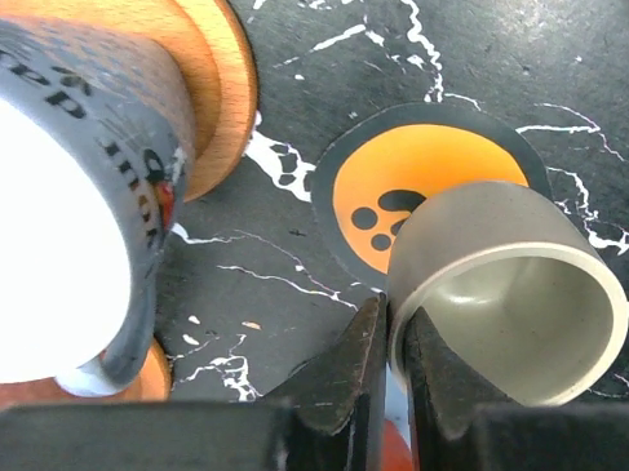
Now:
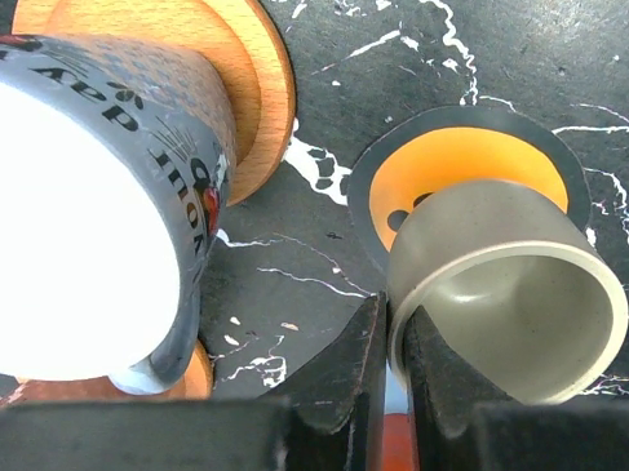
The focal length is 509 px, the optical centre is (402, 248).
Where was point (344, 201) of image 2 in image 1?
[307, 198]
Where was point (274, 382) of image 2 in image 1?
[237, 382]
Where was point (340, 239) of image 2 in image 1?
[303, 236]
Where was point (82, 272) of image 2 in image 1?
[23, 268]
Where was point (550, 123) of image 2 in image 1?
[515, 122]
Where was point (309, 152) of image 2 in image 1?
[271, 147]
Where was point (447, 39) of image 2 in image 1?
[412, 35]
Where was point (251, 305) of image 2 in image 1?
[211, 303]
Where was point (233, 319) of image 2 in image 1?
[192, 318]
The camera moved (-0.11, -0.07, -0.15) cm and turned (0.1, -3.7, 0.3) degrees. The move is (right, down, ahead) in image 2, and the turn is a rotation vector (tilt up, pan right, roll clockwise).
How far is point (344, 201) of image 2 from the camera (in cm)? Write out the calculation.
Same point in image 1: (307, 198)
Lens distortion: small
With the camera's turn undone = (307, 198) rotated by (-0.1, 3.7, -0.3) degrees = (340, 200)
Parallax in x = 340 − 344 = -4 px, too small to triangulate
Estimated depth ≈ 19.2 cm
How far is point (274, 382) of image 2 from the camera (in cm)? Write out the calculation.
Same point in image 1: (237, 382)
Lens distortion: small
With the camera's turn undone = (237, 382) rotated by (-0.1, 3.7, -0.3) degrees = (273, 381)
Parallax in x = 273 − 274 = -1 px, too small to triangulate
Estimated depth ≈ 24.0 cm
